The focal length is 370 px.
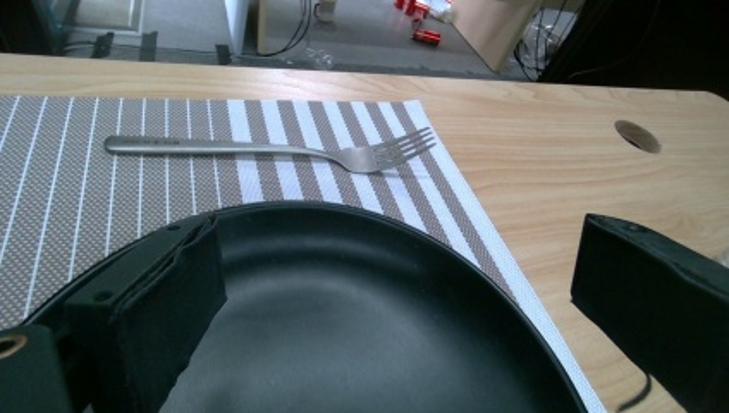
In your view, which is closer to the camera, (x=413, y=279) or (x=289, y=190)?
(x=413, y=279)

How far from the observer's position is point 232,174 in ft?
0.707

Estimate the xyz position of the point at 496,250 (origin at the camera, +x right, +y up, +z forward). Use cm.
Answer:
(8.1, -2.7, 22.8)

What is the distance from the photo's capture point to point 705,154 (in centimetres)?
38.4

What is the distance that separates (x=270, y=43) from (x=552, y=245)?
1.529 m

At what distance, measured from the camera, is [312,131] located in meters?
0.255

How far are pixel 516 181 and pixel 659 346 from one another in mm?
221

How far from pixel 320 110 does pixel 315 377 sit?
0.185m

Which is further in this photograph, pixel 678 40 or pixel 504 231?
pixel 678 40

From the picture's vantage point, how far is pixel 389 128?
0.917 feet

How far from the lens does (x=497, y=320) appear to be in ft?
0.555

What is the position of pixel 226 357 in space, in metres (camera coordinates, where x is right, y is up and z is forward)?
(-0.054, -0.059, 0.146)

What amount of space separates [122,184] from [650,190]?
39.0 cm

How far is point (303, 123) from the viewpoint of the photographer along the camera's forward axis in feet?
0.851

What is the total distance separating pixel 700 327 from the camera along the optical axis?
0.202 ft

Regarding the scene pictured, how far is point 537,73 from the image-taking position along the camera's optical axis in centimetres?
192.6

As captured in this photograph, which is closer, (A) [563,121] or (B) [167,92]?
(B) [167,92]

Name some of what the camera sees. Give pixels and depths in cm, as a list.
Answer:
- fork (267, 148): 22.9 cm
- plate (361, 327): 16.7 cm
